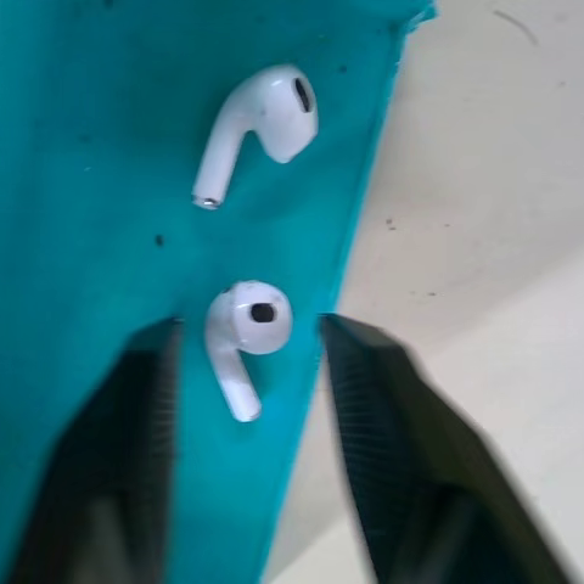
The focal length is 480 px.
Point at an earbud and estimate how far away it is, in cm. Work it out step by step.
Pixel: (250, 316)
Opposite edges: (222, 392), (264, 284)
Apparent size = sqrt((264 - 222)**2 + (392 - 284)**2) = 116 px
True size ~ 2.7 cm
Depth = focal length * true size / apparent size = 480 * 2.7 / 116 = 11.2 cm
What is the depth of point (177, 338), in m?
0.09
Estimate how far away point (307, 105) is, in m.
0.10
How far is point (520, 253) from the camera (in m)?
0.13
